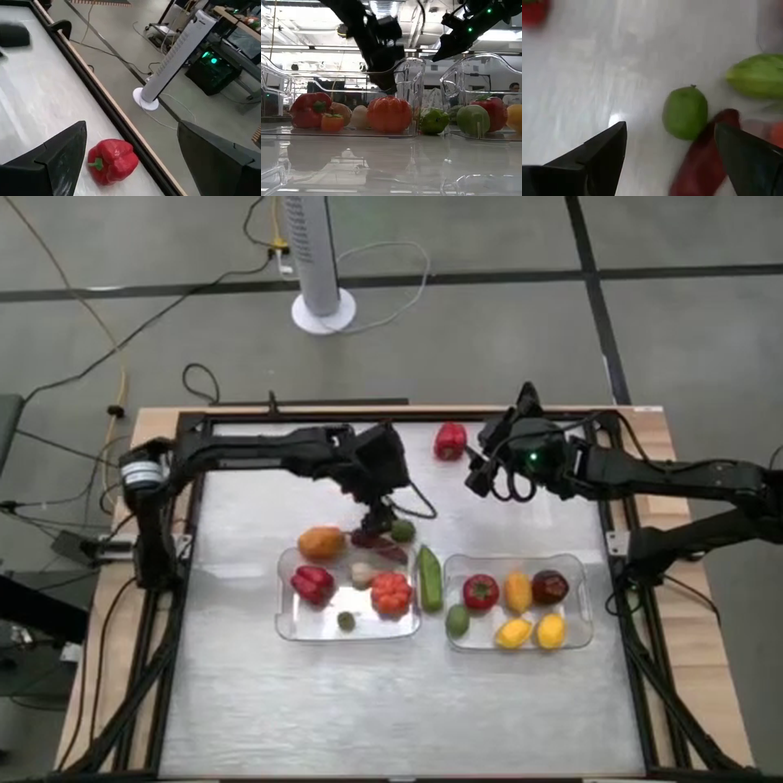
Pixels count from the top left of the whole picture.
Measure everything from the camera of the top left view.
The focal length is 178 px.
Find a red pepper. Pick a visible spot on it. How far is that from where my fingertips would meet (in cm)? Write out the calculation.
Where the fingertips would meet: pixel (133, 129), depth ≈ 10.9 cm
Red pepper: pixel (112, 159), depth ≈ 27.6 cm
Ahead = object depth - fingertip depth = 27.6 - 10.9 = 16.7 cm
Right of the fingertips ≈ -1.6 cm
Down from the fingertips ≈ 7.6 cm
Total distance = sqrt(ahead^2 + right^2 + down^2) = sqrt(16.7^2 + (-1.6)^2 + 7.6^2) = 18.4 cm
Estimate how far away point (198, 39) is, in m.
1.29
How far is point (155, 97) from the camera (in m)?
1.93
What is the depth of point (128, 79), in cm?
213.4
